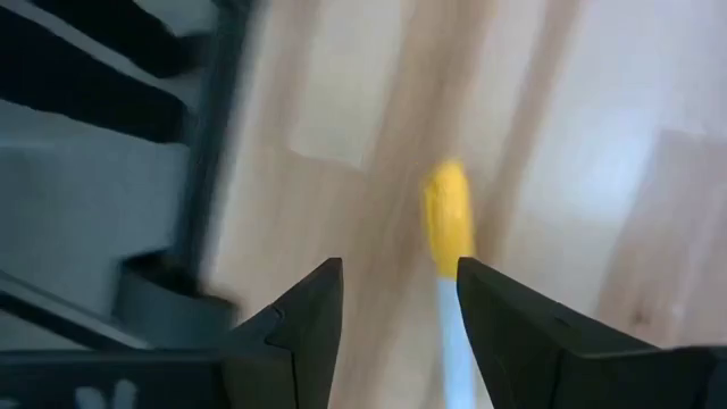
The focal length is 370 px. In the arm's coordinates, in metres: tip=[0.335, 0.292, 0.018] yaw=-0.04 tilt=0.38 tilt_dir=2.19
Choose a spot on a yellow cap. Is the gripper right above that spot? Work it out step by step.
Yellow cap: pixel (446, 216)
Where the gripper would land: (409, 253)
Gap right in the picture: about 0.013 m
Gap up in the picture: about 0.015 m
Picture right, in the arm's axes = (cos(yaw), sin(yaw)) = (cos(-0.04), sin(-0.04)) = (0.999, -0.040)
Picture up, in the arm's axes = (-sin(yaw), cos(yaw)) = (0.040, 0.999)
Move = gap right * picture right + gap up * picture up = 0.013 * (0.999, -0.040) + 0.015 * (0.040, 0.999) = (0.014, 0.014) m
Goal = tip + move = (0.335, 0.292) + (0.014, 0.014) = (0.349, 0.306) m
Length of the move = sqrt(0.014^2 + 0.014^2) = 0.01980 m
Lined up (within 0.02 m)? 0.01980 < 0.02, so yes
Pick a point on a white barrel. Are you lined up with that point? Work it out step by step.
White barrel: pixel (457, 340)
Where the gripper would land: (409, 253)
Gap right in the picture: about 0.017 m
Gap up in the picture: about -0.029 m
Picture right, in the arm's axes = (cos(yaw), sin(yaw)) = (cos(-0.04), sin(-0.04)) = (0.999, -0.040)
Picture up, in the arm's axes = (-sin(yaw), cos(yaw)) = (0.040, 0.999)
Move = gap right * picture right + gap up * picture up = 0.017 * (0.999, -0.040) + (-0.029) * (0.040, 0.999) = (0.016, -0.030) m
Goal = tip + move = (0.335, 0.292) + (0.016, -0.030) = (0.351, 0.262) m
Length of the move = sqrt(0.016^2 + (-0.030)^2) = 0.034 m
Lined up (within 0.02 m)? 0.034 >= 0.02, so no
